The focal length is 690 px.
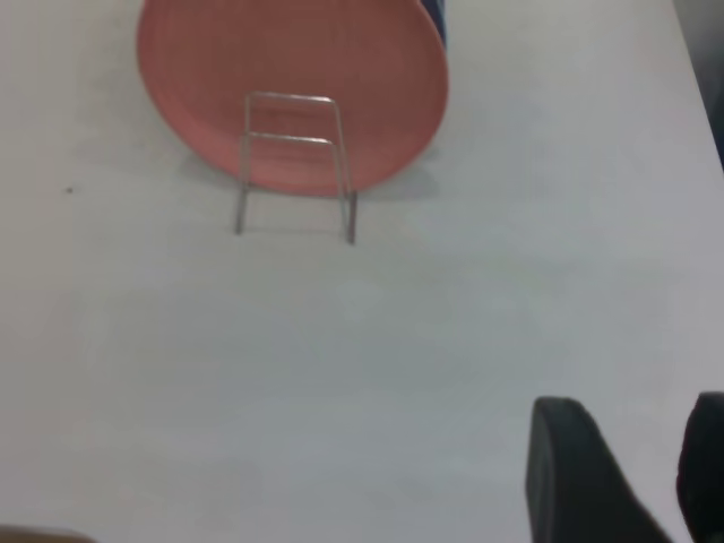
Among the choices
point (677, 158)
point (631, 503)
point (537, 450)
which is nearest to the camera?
point (631, 503)

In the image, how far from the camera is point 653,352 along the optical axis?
474 millimetres

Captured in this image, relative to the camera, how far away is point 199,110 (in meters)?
0.498

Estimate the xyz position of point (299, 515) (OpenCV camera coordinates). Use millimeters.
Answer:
(-33, 140, 407)

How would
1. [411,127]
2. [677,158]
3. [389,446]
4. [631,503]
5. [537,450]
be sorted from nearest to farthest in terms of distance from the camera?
1. [631,503]
2. [537,450]
3. [389,446]
4. [411,127]
5. [677,158]

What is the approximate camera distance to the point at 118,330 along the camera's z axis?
1.527 feet

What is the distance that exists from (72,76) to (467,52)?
1.128 ft

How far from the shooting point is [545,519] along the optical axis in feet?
0.353

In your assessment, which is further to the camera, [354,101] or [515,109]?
[515,109]

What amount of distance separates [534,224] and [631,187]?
0.300ft

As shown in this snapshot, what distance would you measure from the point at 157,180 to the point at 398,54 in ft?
0.680

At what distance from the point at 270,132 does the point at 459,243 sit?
0.542ft

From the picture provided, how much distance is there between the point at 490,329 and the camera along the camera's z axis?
47.8cm

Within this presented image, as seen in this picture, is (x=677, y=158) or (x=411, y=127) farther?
(x=677, y=158)

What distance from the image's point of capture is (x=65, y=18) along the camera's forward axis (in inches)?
24.41

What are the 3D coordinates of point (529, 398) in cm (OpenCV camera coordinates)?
(11.4, 8.0, 45.2)

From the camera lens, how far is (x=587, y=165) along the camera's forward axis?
56.2 cm

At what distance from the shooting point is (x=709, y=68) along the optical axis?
29.73 inches

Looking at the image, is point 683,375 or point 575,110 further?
point 575,110

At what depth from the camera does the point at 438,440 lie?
1.424 ft

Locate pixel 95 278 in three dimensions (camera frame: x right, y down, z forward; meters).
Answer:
(-0.182, 0.001, 0.486)

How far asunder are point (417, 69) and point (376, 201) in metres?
0.107

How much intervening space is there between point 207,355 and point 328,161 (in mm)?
174
